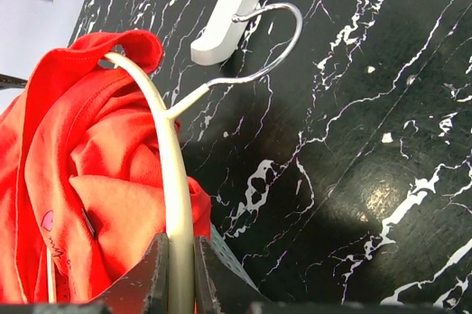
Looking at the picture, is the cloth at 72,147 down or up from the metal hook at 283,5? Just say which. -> Down.
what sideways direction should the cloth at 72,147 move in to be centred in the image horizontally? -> Right.
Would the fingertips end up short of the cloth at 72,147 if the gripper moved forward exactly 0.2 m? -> No.
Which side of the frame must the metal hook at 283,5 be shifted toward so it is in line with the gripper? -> Left.
